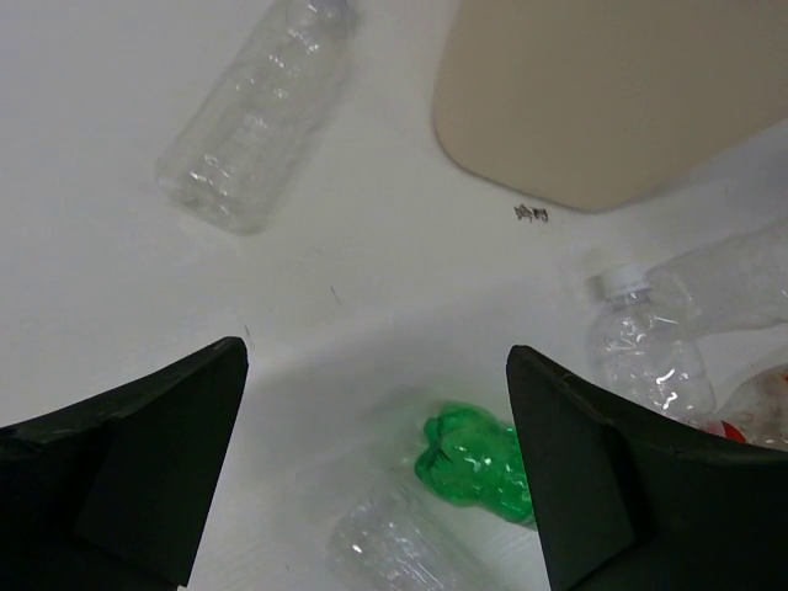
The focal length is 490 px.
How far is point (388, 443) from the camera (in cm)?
32.2
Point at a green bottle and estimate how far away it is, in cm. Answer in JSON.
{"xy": [472, 461], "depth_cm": 28.4}
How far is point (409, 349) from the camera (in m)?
0.339
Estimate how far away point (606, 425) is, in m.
0.083
